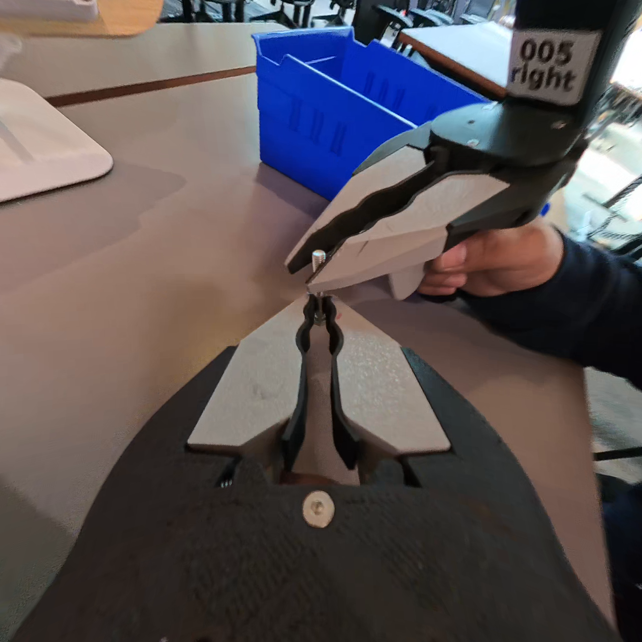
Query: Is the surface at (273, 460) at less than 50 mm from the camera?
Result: Nope
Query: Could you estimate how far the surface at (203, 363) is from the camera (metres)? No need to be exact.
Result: 0.17 m
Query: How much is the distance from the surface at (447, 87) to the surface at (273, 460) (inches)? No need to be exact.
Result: 18 in
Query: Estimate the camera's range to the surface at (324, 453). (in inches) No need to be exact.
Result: 6 in
